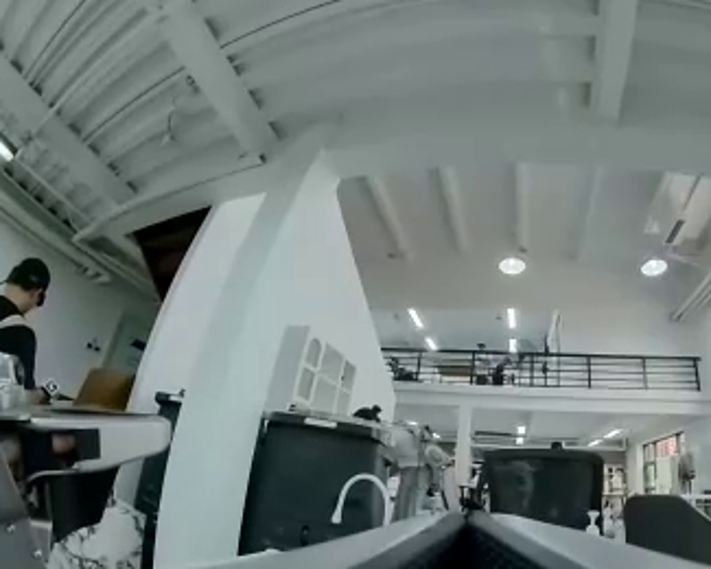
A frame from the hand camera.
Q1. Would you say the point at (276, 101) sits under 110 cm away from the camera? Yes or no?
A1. no

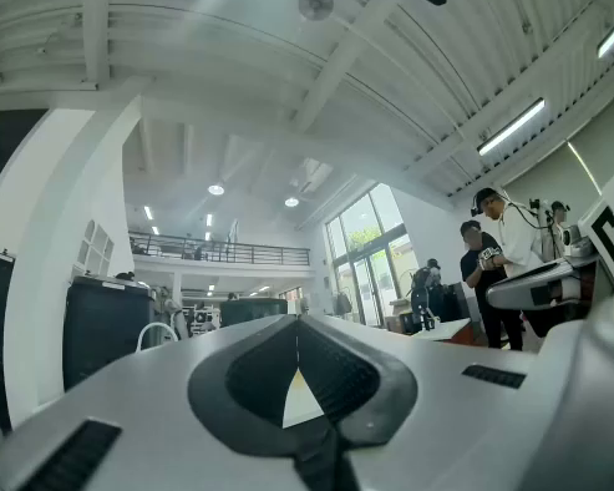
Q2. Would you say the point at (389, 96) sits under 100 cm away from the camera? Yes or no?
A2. no

